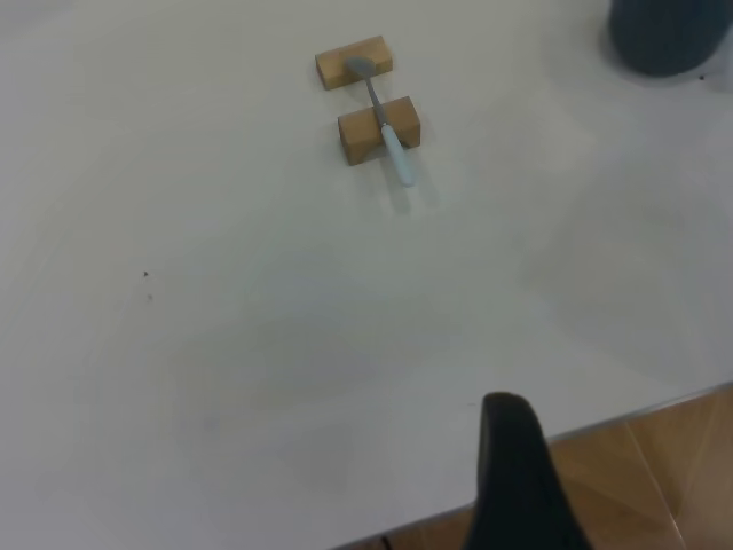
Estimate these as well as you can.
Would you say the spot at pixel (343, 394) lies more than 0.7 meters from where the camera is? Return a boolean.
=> false
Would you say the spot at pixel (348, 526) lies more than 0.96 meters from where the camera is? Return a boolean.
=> false
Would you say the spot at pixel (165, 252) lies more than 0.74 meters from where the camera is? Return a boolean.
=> false
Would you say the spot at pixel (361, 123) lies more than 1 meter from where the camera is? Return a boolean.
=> false
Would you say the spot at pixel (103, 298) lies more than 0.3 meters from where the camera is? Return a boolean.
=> true
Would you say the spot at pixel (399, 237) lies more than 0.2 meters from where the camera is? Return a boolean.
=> true
